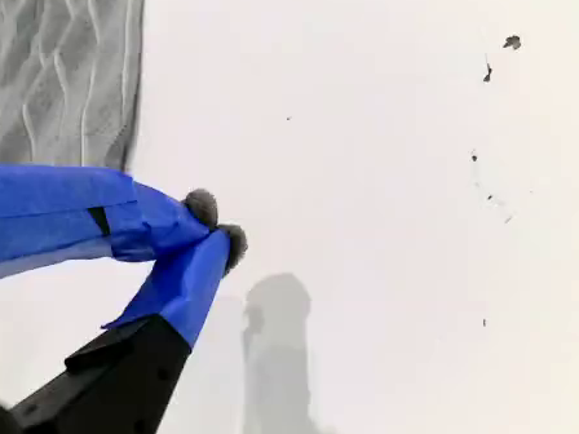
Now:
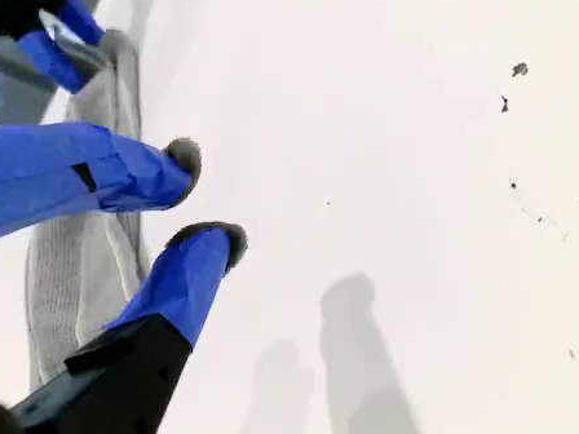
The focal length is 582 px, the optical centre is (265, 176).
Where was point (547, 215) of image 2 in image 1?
[500, 194]
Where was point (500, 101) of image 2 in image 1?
[484, 70]
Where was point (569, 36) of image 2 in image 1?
[570, 24]
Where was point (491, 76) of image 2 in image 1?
[483, 40]
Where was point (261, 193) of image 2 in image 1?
[215, 83]
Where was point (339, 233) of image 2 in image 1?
[292, 151]
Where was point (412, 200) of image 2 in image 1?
[373, 142]
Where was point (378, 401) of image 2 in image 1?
[300, 318]
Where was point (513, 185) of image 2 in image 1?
[474, 158]
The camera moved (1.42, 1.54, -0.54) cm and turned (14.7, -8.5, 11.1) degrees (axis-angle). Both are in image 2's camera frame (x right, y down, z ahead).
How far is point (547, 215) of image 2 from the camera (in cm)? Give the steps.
Same point in image 1: (500, 194)
Lens distortion: small
With the camera's turn undone = (500, 194) rotated by (-14.7, 8.5, -11.1) degrees = (632, 294)
Parallax in x = 632 − 547 = 85 px
Pixels from centre = 632 − 265 = 367 px
Depth = (focal length × move right − pixels from centre × move ahead) ÷ parallax = (582 × 1.42 − 367 × (-0.54)) ÷ 85 = (826.44 − (-198.18)) ÷ 85 = 1024.62 ÷ 85 = 12.1 cm
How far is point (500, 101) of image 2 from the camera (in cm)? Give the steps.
Same point in image 1: (484, 70)
Lens distortion: small
With the camera's turn undone = (484, 70) rotated by (-14.7, 8.5, -11.1) degrees = (571, 167)
Parallax in x = 571 − 500 = 71 px
Pixels from centre = 571 − 265 = 306 px
Depth = (focal length × move right − pixels from centre × move ahead) ÷ parallax = (582 × 1.42 − 306 × (-0.54)) ÷ 71 = (826.44 − (-165.24)) ÷ 71 = 991.68 ÷ 71 = 14.0 cm
